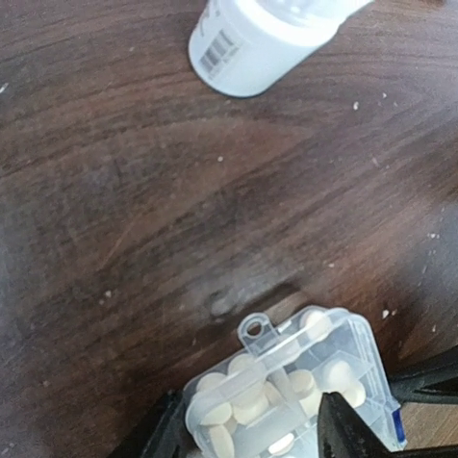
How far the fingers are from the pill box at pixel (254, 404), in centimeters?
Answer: 0.3 cm
